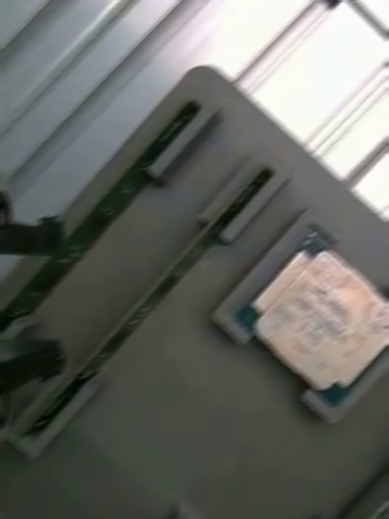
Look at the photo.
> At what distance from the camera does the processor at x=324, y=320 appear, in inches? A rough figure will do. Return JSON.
{"estimate_in": 9}
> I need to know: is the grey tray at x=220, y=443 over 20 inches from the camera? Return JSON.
{"estimate": false}
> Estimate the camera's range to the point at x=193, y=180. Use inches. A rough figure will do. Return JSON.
{"estimate_in": 10}
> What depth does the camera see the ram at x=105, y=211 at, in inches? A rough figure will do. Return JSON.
{"estimate_in": 9}
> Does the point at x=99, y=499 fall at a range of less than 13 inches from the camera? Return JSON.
{"estimate": true}
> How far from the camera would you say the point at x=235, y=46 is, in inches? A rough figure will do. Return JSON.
{"estimate_in": 10}
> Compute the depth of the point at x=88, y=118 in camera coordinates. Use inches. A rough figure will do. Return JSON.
{"estimate_in": 10}
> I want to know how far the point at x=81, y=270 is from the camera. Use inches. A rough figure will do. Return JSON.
{"estimate_in": 10}
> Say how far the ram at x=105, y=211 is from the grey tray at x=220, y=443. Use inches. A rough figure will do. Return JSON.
{"estimate_in": 4}
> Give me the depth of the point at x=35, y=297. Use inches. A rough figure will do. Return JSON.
{"estimate_in": 10}
